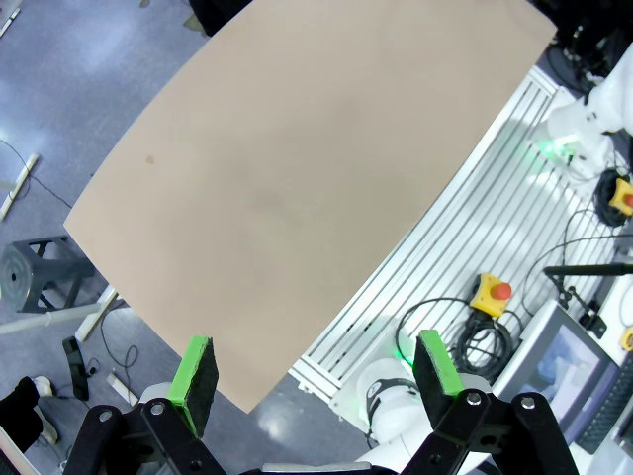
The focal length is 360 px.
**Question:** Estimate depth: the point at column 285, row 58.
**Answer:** Close to 68.8 cm.

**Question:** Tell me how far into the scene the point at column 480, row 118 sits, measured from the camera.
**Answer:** I'd say 66.3 cm.

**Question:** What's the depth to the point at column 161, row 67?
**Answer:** That's 164.6 cm.

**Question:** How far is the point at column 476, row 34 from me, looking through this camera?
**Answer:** Estimated at 67.2 cm.

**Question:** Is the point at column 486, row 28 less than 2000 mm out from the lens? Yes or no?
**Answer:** yes

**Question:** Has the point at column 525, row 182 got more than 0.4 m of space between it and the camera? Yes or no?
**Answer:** yes

